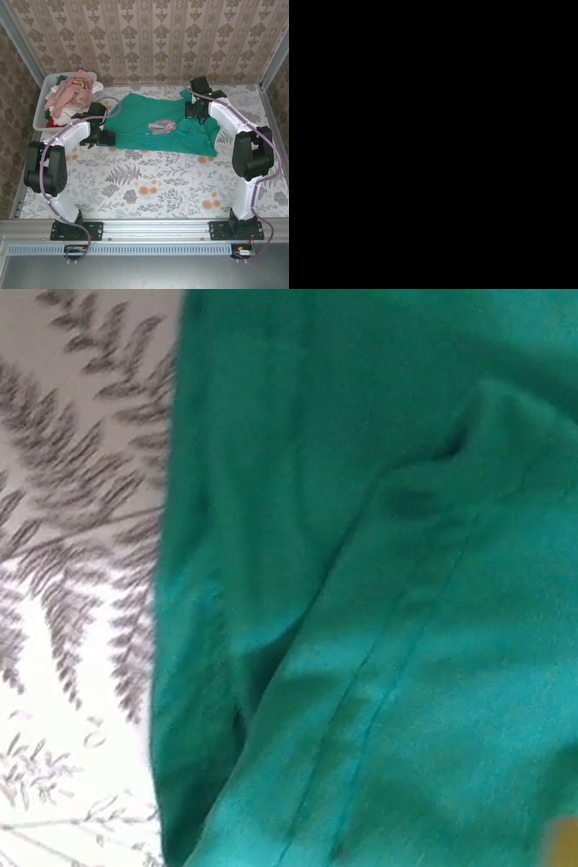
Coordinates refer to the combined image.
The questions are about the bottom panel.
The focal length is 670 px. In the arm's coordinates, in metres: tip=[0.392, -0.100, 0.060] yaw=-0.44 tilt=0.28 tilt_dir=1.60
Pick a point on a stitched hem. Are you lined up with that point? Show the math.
Stitched hem: pixel (355, 764)
Spot straight below the gripper: (258, 751)
Gap right in the image ≈ 0.019 m
Gap up in the image ≈ -0.004 m
Image right, in the arm's axes = (cos(yaw), sin(yaw)) = (cos(-0.44), sin(-0.44)) = (0.905, -0.426)
Image up, in the arm's axes = (-sin(yaw), cos(yaw)) = (0.426, 0.905)
Move = gap right × image right + gap up × image up = 0.019 × (0.905, -0.426) + (-0.004) × (0.426, 0.905) = (0.015, -0.012) m
New position = tip + move = (0.392, -0.100) + (0.015, -0.012) = (0.407, -0.112) m
Distance to move = √(0.015² + (-0.012)²) = 0.019 m
Lined up (within 0.02 m)? 0.019 < 0.02, so yes
